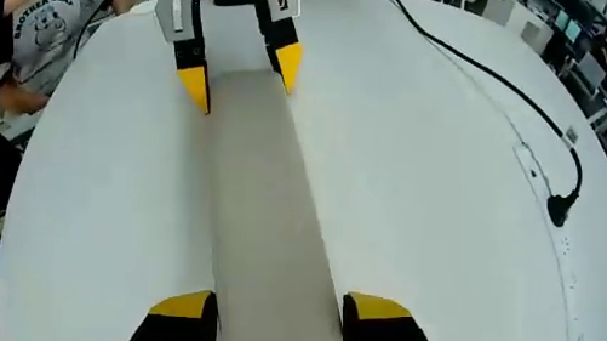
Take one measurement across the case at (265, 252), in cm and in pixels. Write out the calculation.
Physical size ≈ 5.2 cm
Endpoints: (213, 258), (324, 246)
Size in pixels = sqrt((324 - 213)^2 + (258 - 246)^2) = 112 px
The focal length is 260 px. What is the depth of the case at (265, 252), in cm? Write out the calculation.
Depth = focal length * physical size / size in pixels = 260 * 5.2 / 112 = 12.1 cm
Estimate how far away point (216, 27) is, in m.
0.290
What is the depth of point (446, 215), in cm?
16.0
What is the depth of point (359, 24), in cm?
30.1
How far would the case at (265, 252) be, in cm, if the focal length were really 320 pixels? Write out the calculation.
Depth = focal length * physical size / size in pixels = 320 * 5.2 / 112 = 14.9 cm
